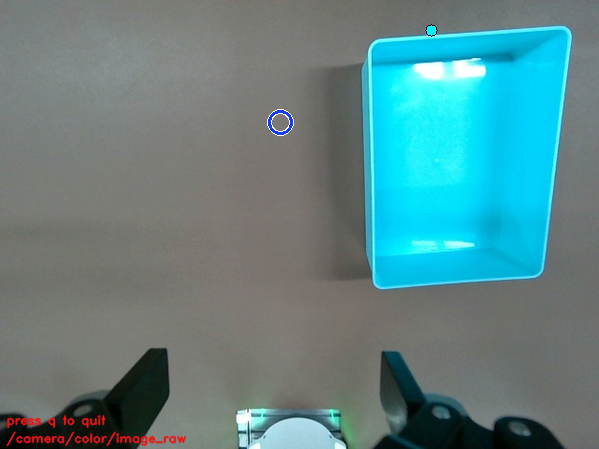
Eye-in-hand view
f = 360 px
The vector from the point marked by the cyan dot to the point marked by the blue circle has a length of 25.3 cm.
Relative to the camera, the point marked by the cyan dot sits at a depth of 51.3 cm.
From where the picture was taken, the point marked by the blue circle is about 54.3 cm away.
